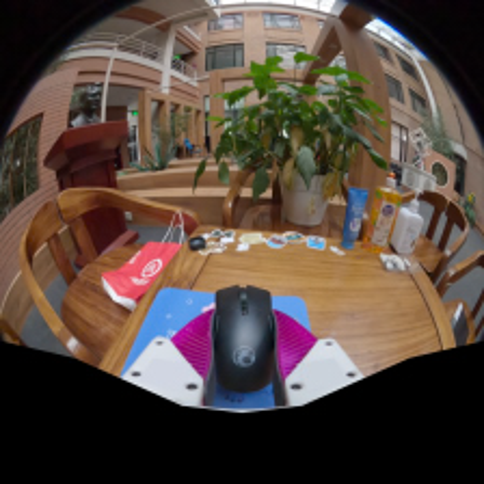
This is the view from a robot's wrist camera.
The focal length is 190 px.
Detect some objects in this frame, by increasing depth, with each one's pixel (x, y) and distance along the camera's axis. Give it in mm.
blue mouse pad: [171, 310]; 285 mm
orange liquid bottle: [385, 206]; 358 mm
blue tube: [357, 197]; 383 mm
sticker: [212, 247]; 456 mm
sticker: [316, 243]; 472 mm
red paper bag: [126, 286]; 482 mm
sticker: [275, 240]; 484 mm
sticker: [251, 238]; 494 mm
sticker: [290, 236]; 506 mm
green potted plant: [305, 137]; 732 mm

